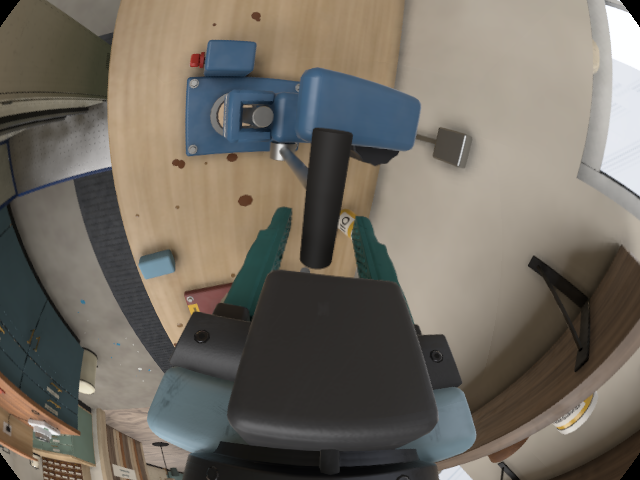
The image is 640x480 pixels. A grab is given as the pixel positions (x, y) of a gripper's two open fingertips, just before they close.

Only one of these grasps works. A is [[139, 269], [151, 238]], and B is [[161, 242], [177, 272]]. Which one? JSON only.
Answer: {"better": "B", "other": "slips"}

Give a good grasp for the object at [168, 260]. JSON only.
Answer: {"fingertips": [[156, 243], [170, 275]]}

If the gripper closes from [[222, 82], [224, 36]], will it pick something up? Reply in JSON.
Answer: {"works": true}

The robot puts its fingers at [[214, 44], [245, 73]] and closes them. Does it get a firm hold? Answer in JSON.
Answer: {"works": false, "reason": "too_narrow"}

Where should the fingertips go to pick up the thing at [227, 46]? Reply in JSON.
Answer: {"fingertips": [[228, 80], [232, 38]]}

